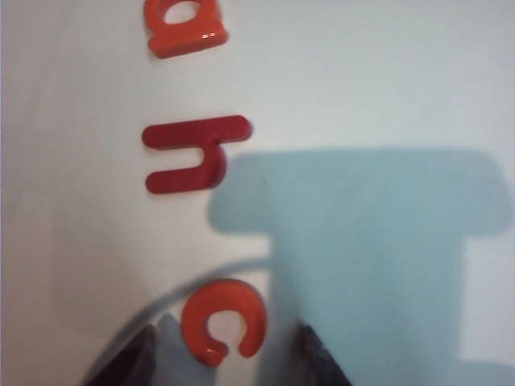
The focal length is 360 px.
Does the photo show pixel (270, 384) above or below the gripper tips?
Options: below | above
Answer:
below
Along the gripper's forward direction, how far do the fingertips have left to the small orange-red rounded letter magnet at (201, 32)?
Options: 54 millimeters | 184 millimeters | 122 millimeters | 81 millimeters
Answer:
54 millimeters
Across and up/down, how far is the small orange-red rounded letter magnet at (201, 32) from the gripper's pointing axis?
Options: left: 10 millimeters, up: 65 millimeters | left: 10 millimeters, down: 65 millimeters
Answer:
left: 10 millimeters, up: 65 millimeters
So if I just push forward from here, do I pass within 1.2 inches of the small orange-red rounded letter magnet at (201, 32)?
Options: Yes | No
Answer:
No
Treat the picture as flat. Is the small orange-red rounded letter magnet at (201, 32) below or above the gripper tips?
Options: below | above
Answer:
above
